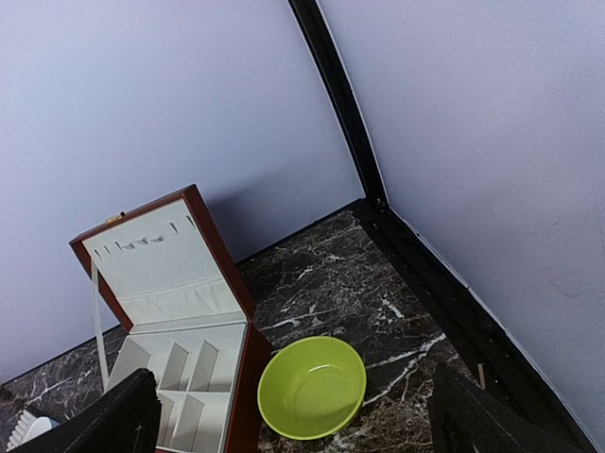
<question>which one is more distant the point at x=127, y=400 or the point at x=21, y=273</question>
<answer>the point at x=21, y=273</answer>
<question>For the point at x=337, y=372 and the point at x=514, y=194, how much farther from the camera is the first (centimeters)?</question>
<answer>approx. 10.7 cm</answer>
<question>Judging by depth only, is the point at x=536, y=188 nearer to the viewer than the point at x=238, y=153?</question>
<answer>yes</answer>
